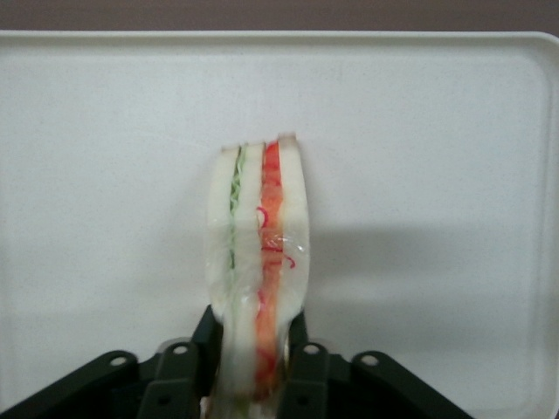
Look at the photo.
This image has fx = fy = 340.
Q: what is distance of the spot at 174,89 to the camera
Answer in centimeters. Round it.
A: 20 cm
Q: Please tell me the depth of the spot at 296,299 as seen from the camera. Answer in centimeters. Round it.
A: 14 cm
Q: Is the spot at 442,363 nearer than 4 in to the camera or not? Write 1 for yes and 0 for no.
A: 0
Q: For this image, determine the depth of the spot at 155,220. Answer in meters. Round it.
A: 0.21 m
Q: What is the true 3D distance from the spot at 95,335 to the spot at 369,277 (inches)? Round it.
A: 7 in
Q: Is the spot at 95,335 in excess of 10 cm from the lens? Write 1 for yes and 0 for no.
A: 1
